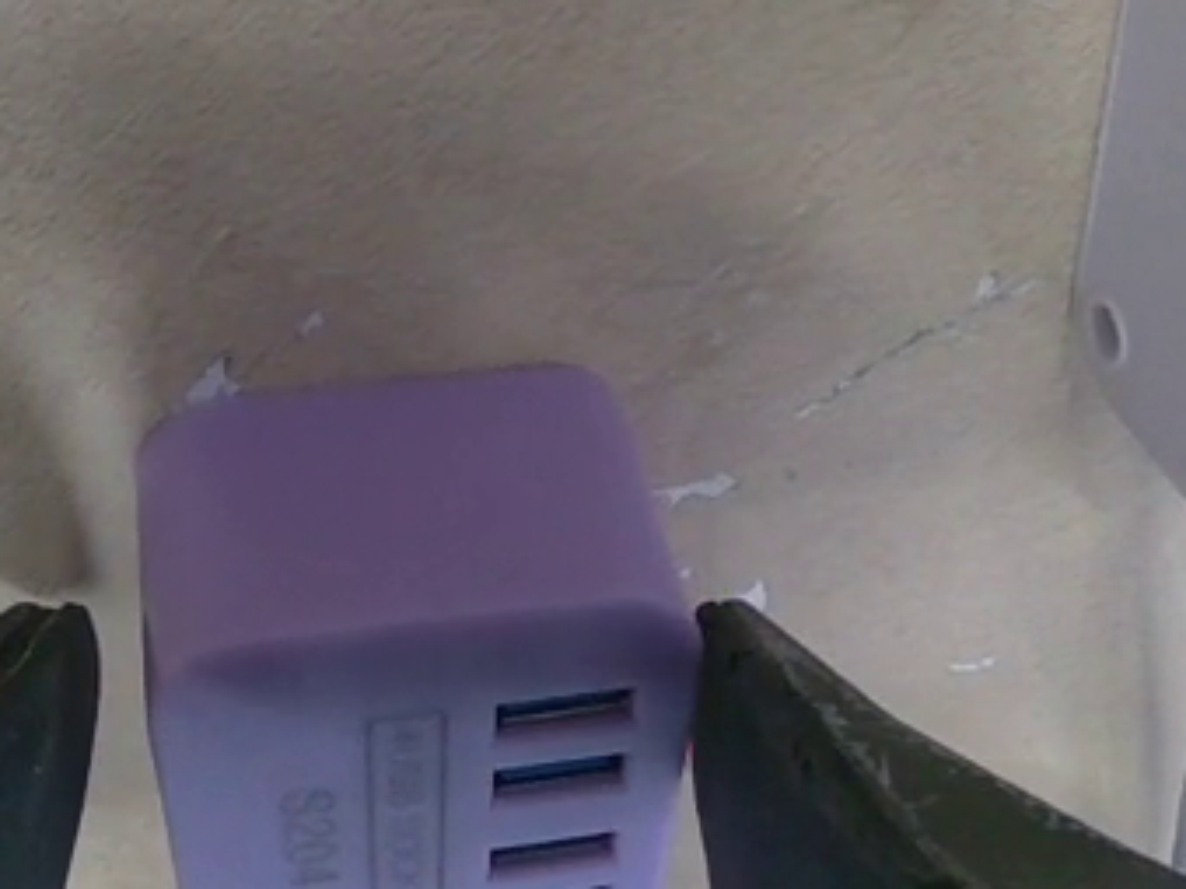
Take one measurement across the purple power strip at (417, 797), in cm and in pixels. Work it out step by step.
True size ~ 4.4 cm
Edge pixels: (169, 819), (675, 776)
Size in the image = sqrt((675 - 169)**2 + (819 - 776)**2) = 508 px
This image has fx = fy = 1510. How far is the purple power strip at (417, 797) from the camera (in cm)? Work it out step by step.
Depth = focal length * true size / size in the image = 1510 * 4.4 / 508 = 13.1 cm
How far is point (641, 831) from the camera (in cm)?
13.7
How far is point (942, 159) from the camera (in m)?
0.141
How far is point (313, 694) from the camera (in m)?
0.120
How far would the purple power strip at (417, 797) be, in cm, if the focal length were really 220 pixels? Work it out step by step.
Depth = focal length * true size / size in the image = 220 * 4.4 / 508 = 1.9 cm
